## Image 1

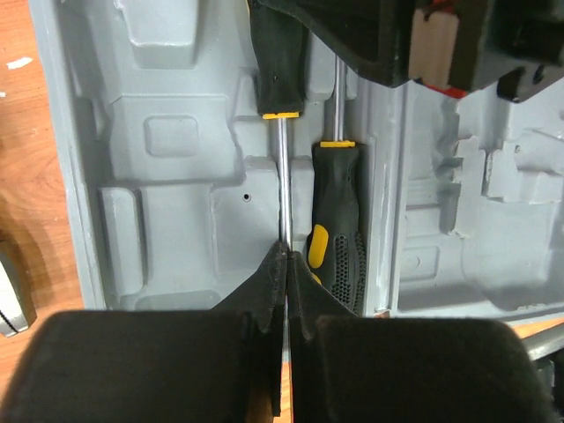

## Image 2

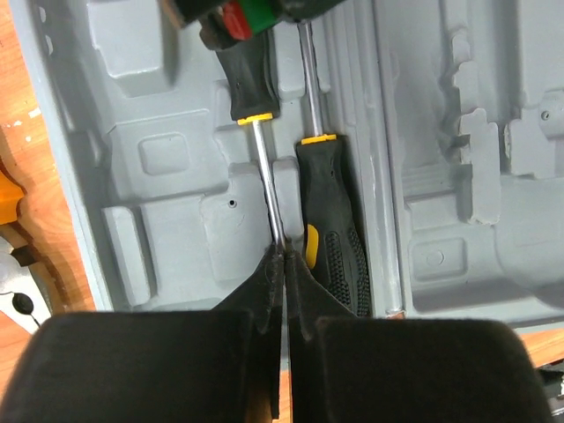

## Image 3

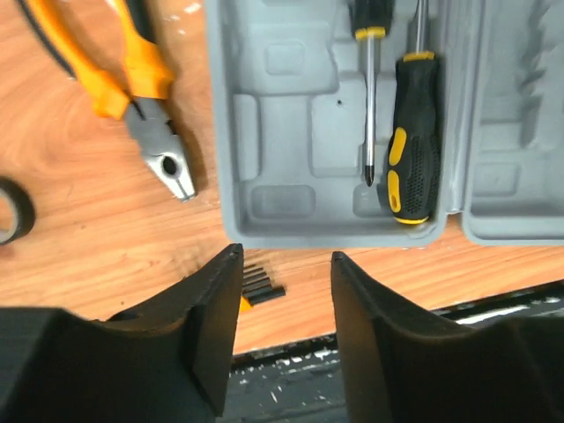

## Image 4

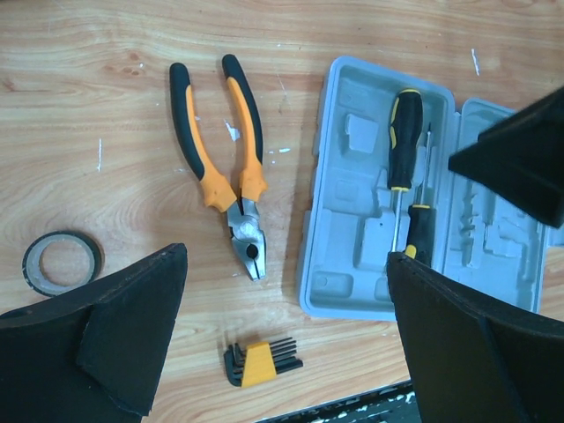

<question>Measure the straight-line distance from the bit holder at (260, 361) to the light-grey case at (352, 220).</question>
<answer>5.1 inches</answer>
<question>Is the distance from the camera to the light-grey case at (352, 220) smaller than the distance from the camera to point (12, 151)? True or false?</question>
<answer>false</answer>
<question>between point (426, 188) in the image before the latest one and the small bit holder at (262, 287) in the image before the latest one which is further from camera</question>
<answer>the small bit holder at (262, 287) in the image before the latest one</answer>
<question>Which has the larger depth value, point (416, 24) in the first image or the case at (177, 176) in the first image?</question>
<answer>the case at (177, 176) in the first image</answer>
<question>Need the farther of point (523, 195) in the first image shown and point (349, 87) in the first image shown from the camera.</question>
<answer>point (523, 195) in the first image shown</answer>
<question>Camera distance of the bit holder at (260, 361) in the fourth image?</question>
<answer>10.0 inches</answer>
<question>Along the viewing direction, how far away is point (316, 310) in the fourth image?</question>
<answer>10.1 inches</answer>
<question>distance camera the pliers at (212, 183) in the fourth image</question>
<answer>9.3 inches</answer>
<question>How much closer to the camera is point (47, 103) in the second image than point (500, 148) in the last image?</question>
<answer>3.4 inches</answer>
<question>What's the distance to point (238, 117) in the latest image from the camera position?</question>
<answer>10.3 inches</answer>
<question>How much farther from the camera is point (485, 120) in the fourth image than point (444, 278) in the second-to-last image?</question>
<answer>4.3 inches</answer>
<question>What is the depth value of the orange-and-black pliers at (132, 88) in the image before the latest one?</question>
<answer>6.9 inches</answer>
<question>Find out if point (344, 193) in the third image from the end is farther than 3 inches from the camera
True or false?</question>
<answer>true</answer>
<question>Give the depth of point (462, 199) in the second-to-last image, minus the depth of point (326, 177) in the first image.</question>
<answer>1.7 inches</answer>
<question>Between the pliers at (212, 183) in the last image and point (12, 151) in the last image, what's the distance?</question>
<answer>5.0 inches</answer>
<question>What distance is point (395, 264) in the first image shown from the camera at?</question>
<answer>5.7 inches</answer>
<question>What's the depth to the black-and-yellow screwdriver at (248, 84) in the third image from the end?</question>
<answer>4.8 inches</answer>
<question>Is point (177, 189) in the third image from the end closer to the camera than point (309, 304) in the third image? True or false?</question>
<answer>true</answer>
